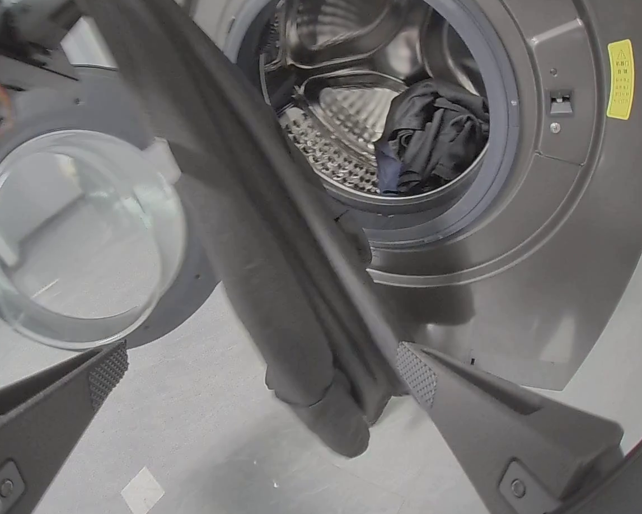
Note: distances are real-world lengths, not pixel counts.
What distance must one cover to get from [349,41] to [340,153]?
0.241m

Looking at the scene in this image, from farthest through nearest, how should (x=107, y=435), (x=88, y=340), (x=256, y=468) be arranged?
1. (x=107, y=435)
2. (x=256, y=468)
3. (x=88, y=340)

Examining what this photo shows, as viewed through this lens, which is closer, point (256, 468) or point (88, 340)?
point (88, 340)

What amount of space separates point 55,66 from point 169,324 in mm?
430

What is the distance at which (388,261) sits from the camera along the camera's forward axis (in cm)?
39.1

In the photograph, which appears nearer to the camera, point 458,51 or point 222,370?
point 458,51

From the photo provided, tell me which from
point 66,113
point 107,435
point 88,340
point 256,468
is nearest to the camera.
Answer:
point 66,113

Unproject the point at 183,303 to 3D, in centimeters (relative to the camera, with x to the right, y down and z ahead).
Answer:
(-22.1, 8.4, 44.7)

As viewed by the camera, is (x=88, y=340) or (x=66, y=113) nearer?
(x=66, y=113)

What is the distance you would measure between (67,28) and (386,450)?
0.630m

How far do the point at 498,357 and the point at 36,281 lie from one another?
689 millimetres

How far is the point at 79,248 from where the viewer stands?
0.320m

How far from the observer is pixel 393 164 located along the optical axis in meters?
0.455

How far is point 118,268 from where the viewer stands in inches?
14.44

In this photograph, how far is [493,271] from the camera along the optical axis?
31.3 centimetres

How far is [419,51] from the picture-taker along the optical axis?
0.401 m

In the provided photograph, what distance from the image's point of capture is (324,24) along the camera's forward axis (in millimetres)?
448

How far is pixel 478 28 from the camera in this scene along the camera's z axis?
158 millimetres

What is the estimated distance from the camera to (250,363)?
25.88 inches

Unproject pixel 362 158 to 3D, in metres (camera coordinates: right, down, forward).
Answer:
(0.098, -0.214, 0.627)

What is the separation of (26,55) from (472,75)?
547 mm

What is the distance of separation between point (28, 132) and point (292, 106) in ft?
1.710

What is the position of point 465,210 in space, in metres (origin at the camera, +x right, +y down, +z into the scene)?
(0.144, -0.041, 0.281)
